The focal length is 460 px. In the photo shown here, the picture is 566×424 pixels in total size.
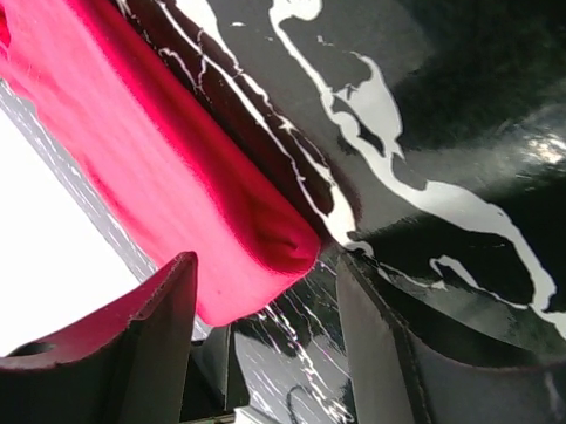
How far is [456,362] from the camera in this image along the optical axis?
0.208 feet

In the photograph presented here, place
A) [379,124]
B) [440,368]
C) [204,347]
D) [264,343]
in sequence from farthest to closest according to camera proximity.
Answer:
[204,347] → [264,343] → [379,124] → [440,368]

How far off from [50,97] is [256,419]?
501 mm

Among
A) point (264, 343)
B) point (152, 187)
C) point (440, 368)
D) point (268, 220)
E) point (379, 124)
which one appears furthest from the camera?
point (264, 343)

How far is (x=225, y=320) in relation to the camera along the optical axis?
28.0 cm

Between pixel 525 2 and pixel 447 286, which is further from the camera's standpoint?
pixel 447 286

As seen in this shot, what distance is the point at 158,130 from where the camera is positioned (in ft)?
0.500

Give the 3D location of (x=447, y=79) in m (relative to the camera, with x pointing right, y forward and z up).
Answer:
(0.029, 0.081, 0.024)

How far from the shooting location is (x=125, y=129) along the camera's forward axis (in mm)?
188

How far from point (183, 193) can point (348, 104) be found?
0.093 meters

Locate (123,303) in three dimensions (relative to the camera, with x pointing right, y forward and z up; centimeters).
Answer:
(-3.5, 10.1, -2.0)

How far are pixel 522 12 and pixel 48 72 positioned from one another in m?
0.234

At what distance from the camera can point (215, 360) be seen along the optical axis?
0.381m

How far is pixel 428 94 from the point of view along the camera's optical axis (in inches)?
3.39

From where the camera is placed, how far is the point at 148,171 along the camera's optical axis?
20.3 cm

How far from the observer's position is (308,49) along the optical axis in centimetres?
10.3

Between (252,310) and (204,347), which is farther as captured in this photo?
(204,347)

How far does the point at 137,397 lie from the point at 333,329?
128 mm

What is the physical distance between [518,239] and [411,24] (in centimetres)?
4.7

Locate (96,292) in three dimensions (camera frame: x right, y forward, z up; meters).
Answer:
(-0.313, 0.762, -0.135)

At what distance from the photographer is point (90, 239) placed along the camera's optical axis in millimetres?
774

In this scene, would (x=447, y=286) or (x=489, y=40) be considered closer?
(x=489, y=40)

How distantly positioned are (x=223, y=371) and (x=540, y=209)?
1.066 feet
